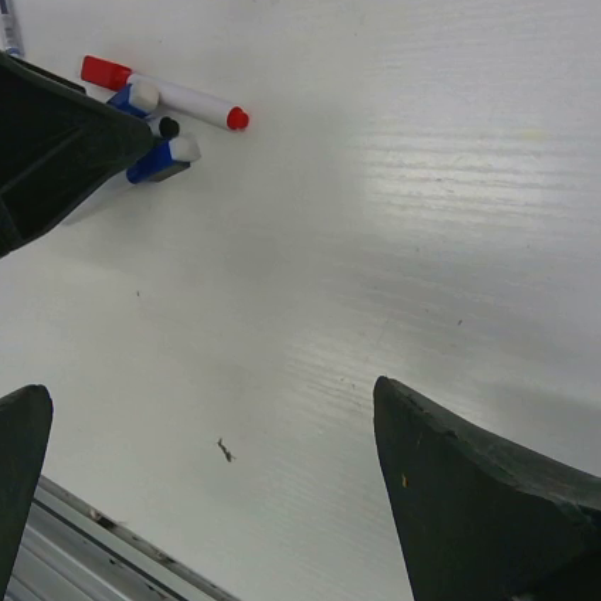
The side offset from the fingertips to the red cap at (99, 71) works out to 5.8 centimetres to the left.
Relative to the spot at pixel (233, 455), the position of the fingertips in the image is higher.
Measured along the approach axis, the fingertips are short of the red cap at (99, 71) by 19.5 centimetres.
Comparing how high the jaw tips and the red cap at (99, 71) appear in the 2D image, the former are lower.
